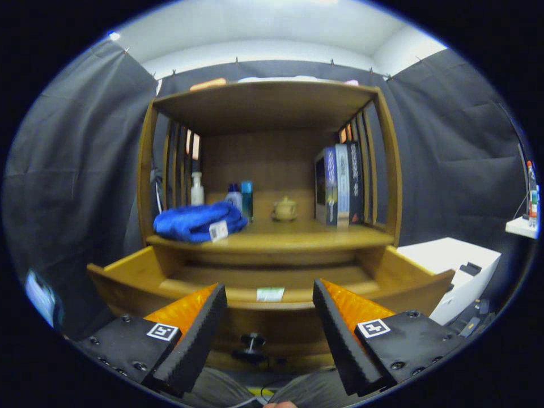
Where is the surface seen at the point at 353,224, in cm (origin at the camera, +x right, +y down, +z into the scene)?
(23.8, 6.7, 50.0)

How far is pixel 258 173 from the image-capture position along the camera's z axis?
712 millimetres

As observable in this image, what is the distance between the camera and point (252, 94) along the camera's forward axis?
0.391m

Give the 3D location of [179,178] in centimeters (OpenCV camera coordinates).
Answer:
(-29.3, -9.7, 53.4)

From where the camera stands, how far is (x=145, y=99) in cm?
97.2

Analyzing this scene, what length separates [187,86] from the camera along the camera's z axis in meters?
1.135

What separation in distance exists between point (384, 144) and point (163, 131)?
1366mm

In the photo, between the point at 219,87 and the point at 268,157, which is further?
the point at 268,157

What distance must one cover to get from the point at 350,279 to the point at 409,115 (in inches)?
59.88

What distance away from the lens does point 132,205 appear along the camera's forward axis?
90.0cm

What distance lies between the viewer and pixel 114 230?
741 millimetres

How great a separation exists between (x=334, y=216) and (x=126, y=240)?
3.608 feet

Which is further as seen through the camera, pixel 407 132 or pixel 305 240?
pixel 407 132

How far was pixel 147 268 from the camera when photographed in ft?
1.046

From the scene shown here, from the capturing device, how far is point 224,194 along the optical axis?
0.724m

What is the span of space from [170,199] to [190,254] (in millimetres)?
200

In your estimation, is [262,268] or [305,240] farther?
[262,268]

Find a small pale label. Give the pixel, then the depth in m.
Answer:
(270,294), 0.340 m
